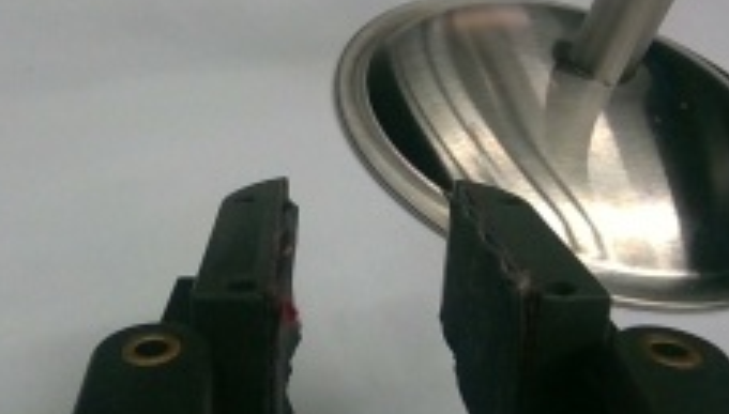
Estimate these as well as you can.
Find the distance between the point at (181,348) and the camera. Answer in m.
=> 0.072 metres
Which is further off, the point at (374,296) or the point at (178,373)?
=> the point at (374,296)
The point at (631,232) and the point at (178,373): distance in m?
=> 0.145 metres
How far off is the point at (130,133) from whoever took this picture in m?
=> 0.183 metres
Checking: how far is the point at (284,364) from my camera right now in m?
=> 0.083 metres
please estimate depth for the point at (85,405)
Answer in m.
=> 0.062 metres
distance from camera to the point at (631,232) in m?
=> 0.184 metres
